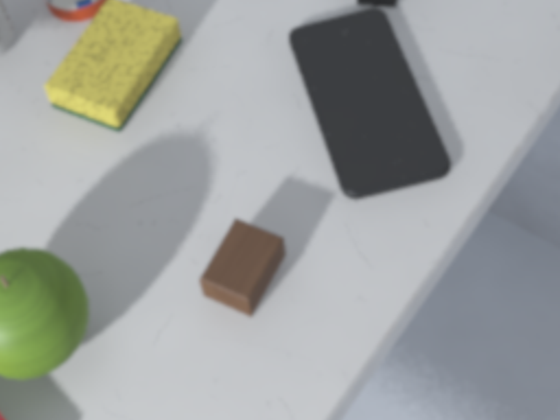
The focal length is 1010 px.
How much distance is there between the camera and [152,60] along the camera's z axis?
71.9 centimetres

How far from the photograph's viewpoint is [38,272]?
58.2 centimetres

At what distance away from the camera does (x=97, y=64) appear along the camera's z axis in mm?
716

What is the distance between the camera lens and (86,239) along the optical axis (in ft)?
2.205

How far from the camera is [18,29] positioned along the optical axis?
77.5 centimetres

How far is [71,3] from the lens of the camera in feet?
2.479

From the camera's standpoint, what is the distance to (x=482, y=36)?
0.739 meters

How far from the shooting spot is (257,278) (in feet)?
2.038
